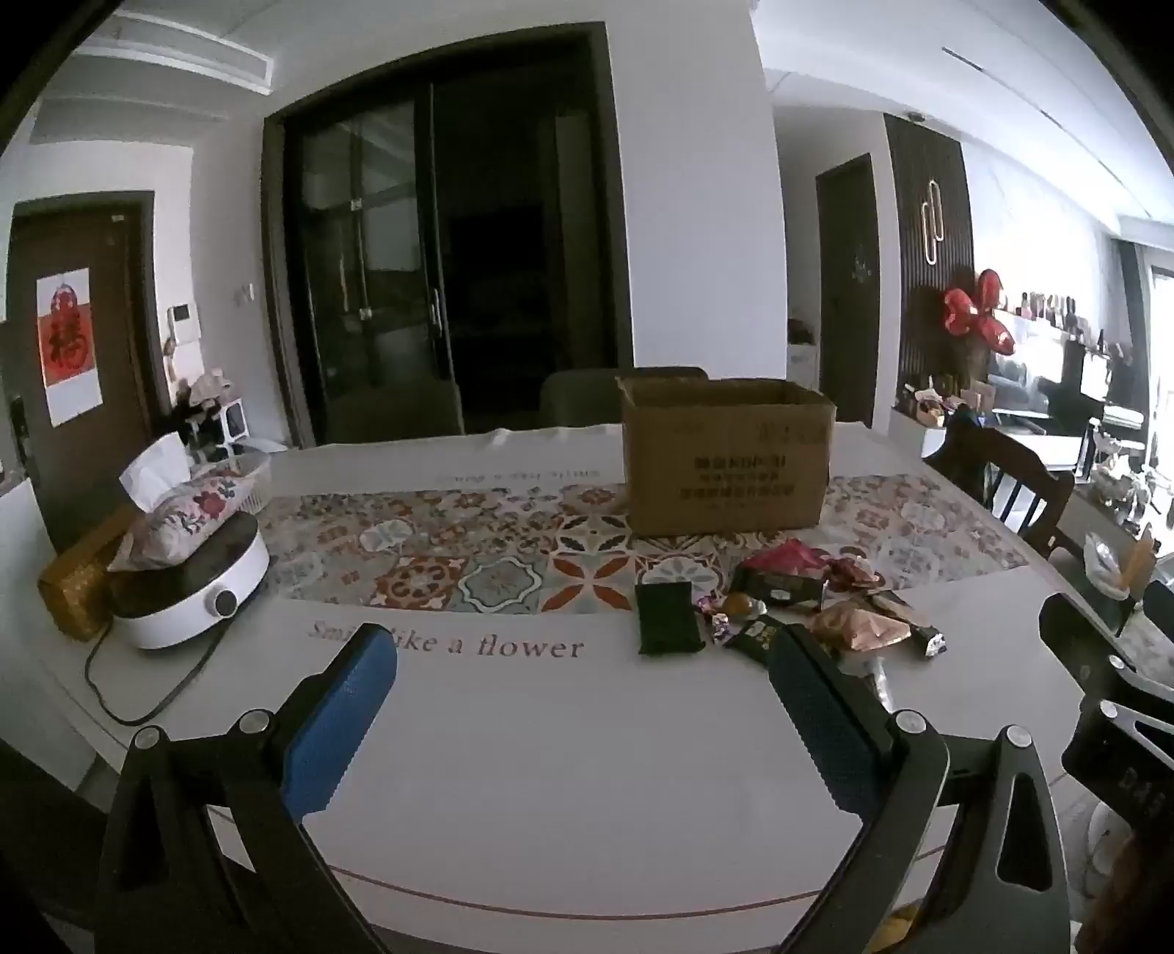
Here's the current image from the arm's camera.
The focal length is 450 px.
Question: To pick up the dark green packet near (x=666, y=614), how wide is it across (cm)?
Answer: 5.0 cm

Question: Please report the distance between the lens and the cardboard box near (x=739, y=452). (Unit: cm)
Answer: 45.3 cm

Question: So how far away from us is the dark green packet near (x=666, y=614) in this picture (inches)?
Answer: 14.7 in

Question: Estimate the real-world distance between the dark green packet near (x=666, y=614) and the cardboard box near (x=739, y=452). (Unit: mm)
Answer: 192 mm

